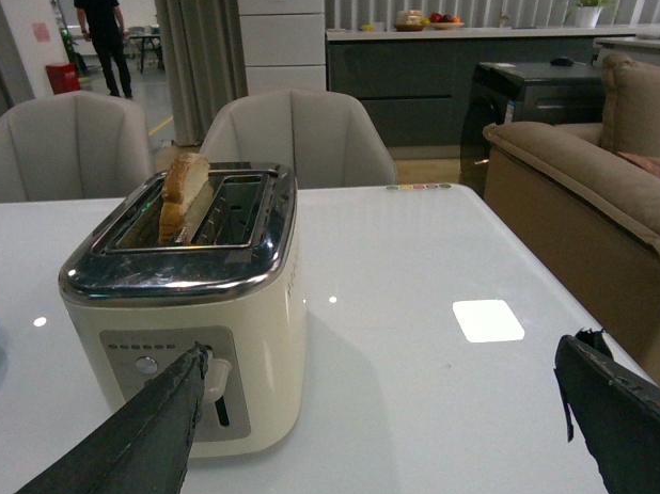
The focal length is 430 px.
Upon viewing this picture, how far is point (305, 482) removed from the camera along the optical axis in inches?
13.49

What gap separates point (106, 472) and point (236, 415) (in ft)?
0.85

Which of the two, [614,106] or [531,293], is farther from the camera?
[614,106]

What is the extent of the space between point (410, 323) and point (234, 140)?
2.353 feet

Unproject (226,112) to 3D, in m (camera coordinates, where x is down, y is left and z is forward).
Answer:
(-0.330, 0.253, 1.046)

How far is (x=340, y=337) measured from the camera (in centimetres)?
49.7

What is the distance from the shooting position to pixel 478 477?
0.34m

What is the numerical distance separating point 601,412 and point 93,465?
0.304ft

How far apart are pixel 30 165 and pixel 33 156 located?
27mm

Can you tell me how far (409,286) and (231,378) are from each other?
352mm

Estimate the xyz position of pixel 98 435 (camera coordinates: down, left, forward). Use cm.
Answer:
(3.2, 3.9, 7.0)

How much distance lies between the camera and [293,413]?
1.161 feet

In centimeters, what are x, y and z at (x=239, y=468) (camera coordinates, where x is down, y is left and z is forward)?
(18.8, 7.6, 35.4)

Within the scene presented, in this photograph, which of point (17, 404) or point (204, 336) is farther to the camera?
point (17, 404)

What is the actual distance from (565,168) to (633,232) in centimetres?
36.0

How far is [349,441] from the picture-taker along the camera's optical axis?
0.38 metres

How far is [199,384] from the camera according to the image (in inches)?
3.77

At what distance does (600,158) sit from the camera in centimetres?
123.8

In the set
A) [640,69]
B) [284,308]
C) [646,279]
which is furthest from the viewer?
[640,69]

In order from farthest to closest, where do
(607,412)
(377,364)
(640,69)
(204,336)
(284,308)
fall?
1. (640,69)
2. (377,364)
3. (284,308)
4. (204,336)
5. (607,412)

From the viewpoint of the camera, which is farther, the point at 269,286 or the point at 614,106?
the point at 614,106

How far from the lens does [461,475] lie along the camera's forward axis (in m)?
0.35

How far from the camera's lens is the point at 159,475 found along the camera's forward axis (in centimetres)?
7.7
